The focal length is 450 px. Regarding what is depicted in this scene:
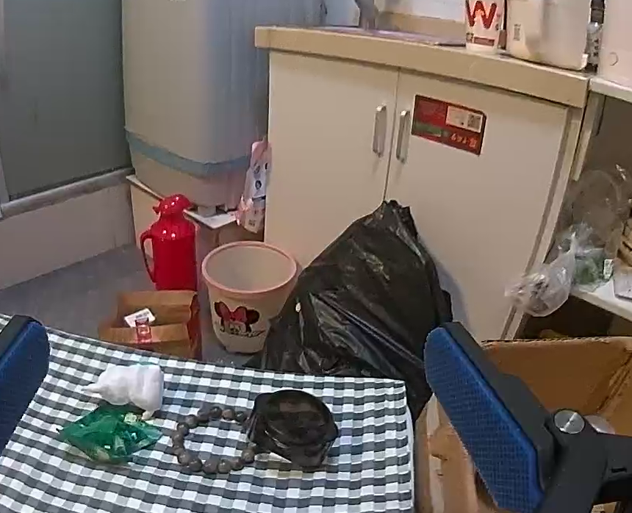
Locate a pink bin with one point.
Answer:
[248,296]

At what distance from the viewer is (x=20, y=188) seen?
1.187 meters

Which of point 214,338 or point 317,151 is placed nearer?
point 317,151

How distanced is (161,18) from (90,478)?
3.575 feet

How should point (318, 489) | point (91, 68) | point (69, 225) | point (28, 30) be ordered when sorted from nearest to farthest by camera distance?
point (318, 489) < point (28, 30) < point (91, 68) < point (69, 225)

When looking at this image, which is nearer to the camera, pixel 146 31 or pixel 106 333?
pixel 106 333

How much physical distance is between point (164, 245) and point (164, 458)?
2.736ft

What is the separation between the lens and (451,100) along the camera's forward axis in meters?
0.760

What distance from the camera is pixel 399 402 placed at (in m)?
0.420

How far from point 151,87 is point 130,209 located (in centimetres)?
52.2

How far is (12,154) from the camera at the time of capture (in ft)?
3.668

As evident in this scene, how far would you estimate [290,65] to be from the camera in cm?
95.7

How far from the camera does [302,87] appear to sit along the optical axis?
0.962 m

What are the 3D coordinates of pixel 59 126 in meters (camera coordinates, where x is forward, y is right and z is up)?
(1.198, -0.787, 0.390)

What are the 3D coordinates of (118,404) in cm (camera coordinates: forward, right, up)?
(37.8, -17.5, -14.3)

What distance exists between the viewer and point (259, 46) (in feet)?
3.229

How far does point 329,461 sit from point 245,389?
4.42 inches

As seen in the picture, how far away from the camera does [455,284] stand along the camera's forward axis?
0.898 meters
